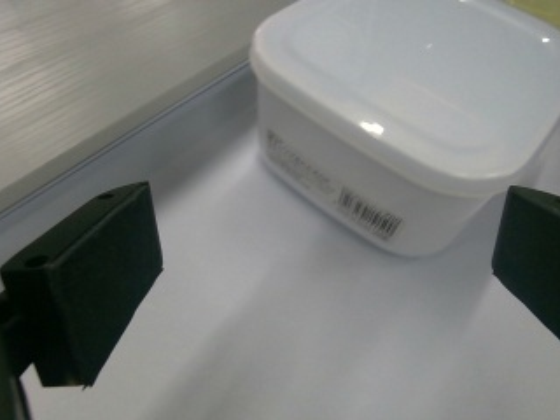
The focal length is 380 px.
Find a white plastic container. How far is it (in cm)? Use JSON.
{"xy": [417, 156], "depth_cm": 12.0}
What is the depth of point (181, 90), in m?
0.200
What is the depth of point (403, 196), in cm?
13.7
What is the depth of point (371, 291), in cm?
16.0
